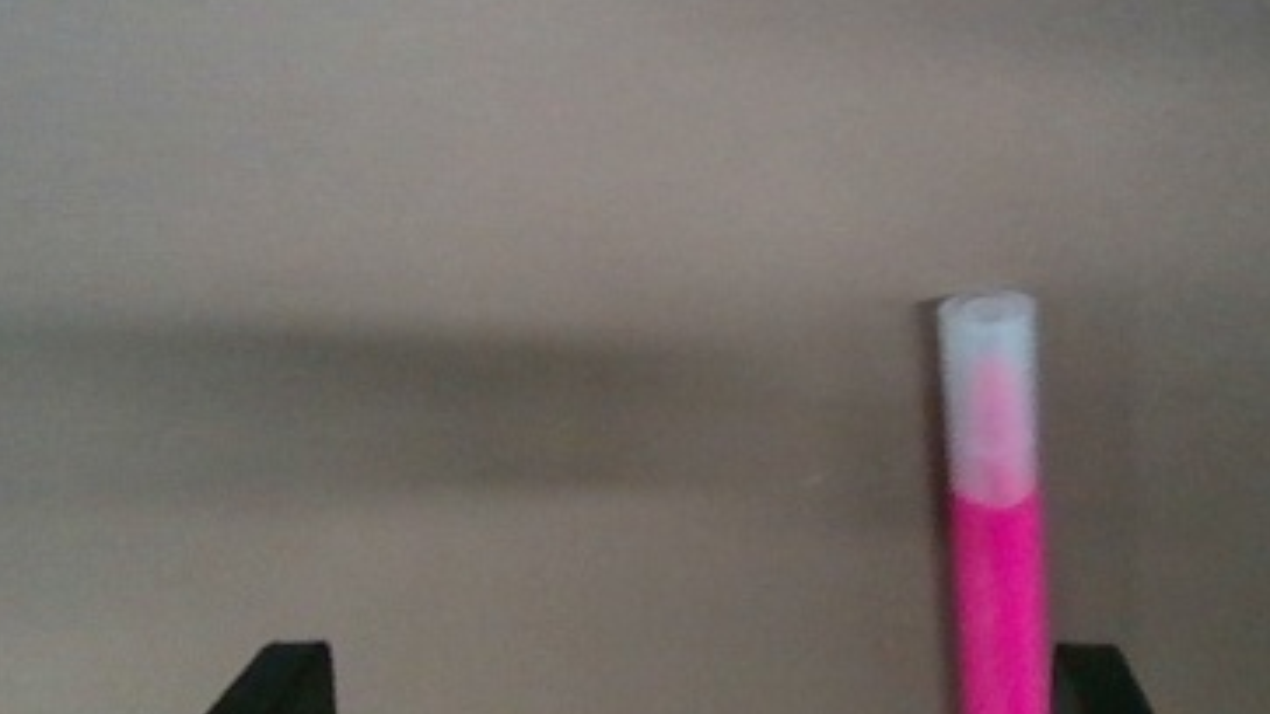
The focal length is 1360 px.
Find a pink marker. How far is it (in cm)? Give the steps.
Position in the image: (984, 327)
Endpoints: (957, 603), (1044, 600)
Apparent span = √((1044 − 957)² + (603 − 600)²) = 87 px
Physical span ≈ 1.6 cm
Depth = focal length × physical span ÷ apparent span = 1360 × 1.6 ÷ 87 = 25.0 cm
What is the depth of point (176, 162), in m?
0.22
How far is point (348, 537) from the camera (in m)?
0.24
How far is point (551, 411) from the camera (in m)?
0.24
